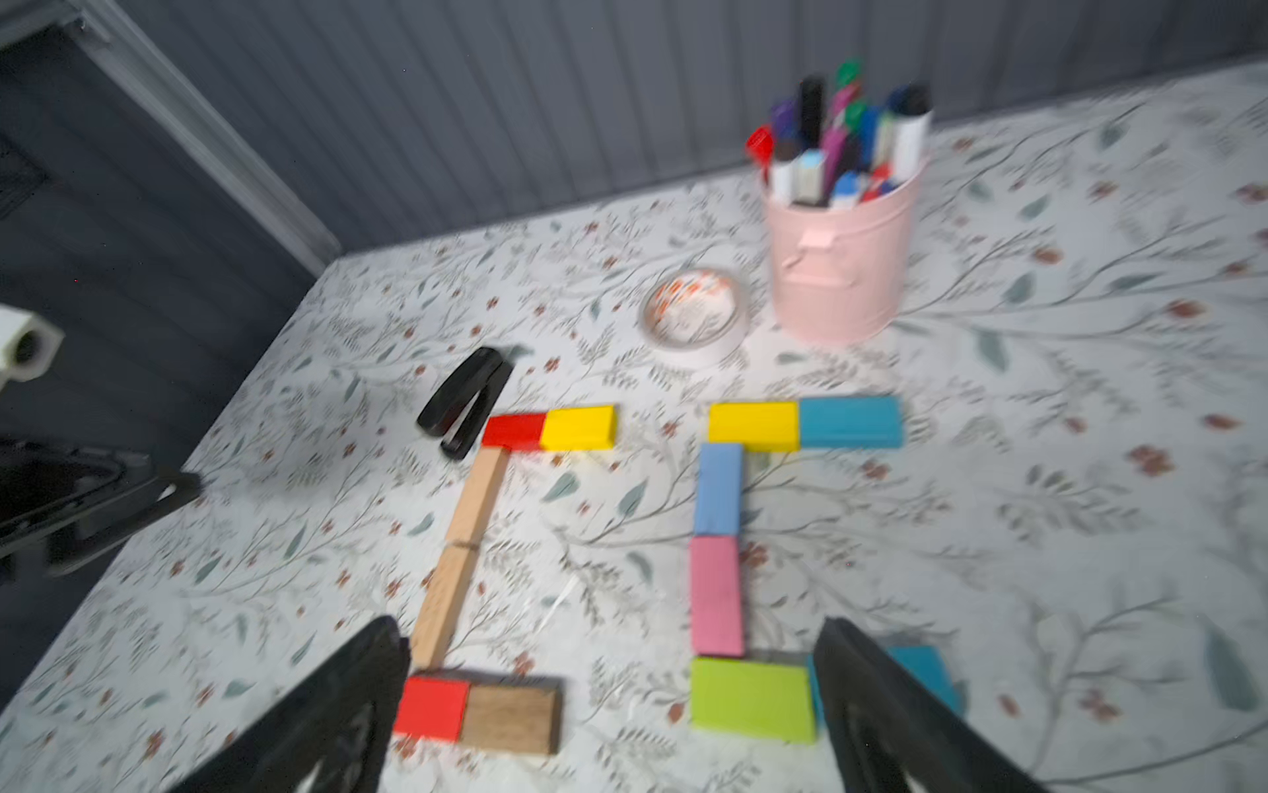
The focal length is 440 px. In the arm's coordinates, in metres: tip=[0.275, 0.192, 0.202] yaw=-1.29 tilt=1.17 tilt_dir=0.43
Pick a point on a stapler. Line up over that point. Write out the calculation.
Stapler: at (467, 401)
Going straight down, the gripper lands at: (733, 722)
Offset right in the image ≈ -0.198 m
Offset up in the image ≈ 0.225 m
Image right, in the arm's axes = (cos(yaw), sin(yaw)) = (cos(-1.29), sin(-1.29)) = (0.277, -0.961)
Image up, in the arm's axes = (-sin(yaw), cos(yaw)) = (0.961, 0.277)
Move = offset right × image right + offset up × image up = -0.198 × (0.277, -0.961) + 0.225 × (0.961, 0.277) = (0.161, 0.253) m
New position = tip + move = (0.275, 0.192) + (0.161, 0.253) = (0.436, 0.445) m
Distance to move = √(0.161² + 0.253²) = 0.300 m
Lined up already (within 0.02 m)? 0.300 ≥ 0.02, so no
